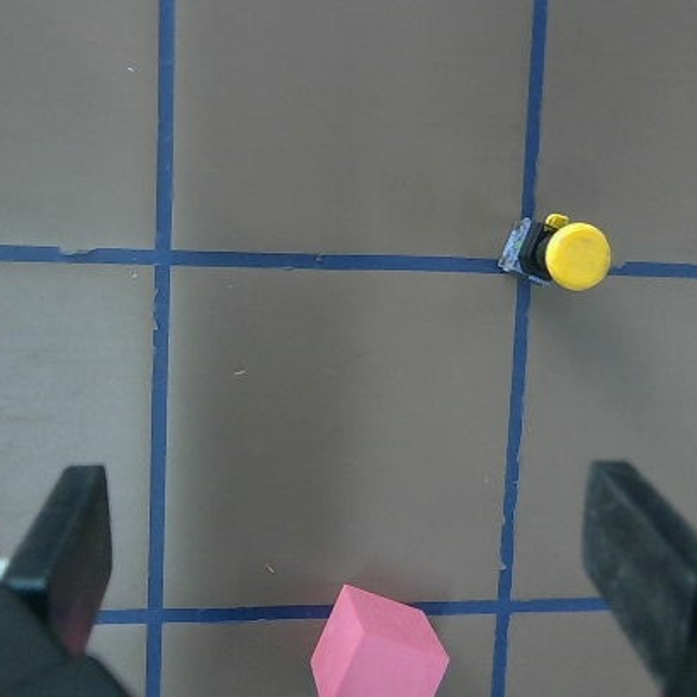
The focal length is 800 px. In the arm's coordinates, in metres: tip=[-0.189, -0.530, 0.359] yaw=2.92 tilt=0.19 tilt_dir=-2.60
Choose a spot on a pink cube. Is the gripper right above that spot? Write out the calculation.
Pink cube: at (379, 650)
Where the gripper would land: (243, 307)
Error right in the image ≈ 0.073 m
Error up in the image ≈ -0.201 m
Image right, in the arm's axes = (cos(yaw), sin(yaw)) = (cos(2.92), sin(2.92)) = (-0.976, 0.220)
Image up, in the arm's axes = (-sin(yaw), cos(yaw)) = (-0.220, -0.976)
Move = error right * image right + error up * image up = 0.073 * (-0.976, 0.220) + (-0.201) * (-0.220, -0.976) = (-0.027, 0.212) m
New position = tip + move = (-0.189, -0.530) + (-0.027, 0.212) = (-0.216, -0.318) m
Distance to move = sqrt((-0.027)^2 + 0.212^2) = 0.214 m
Lined up (within 0.02 m)? 0.214 >= 0.02, so no
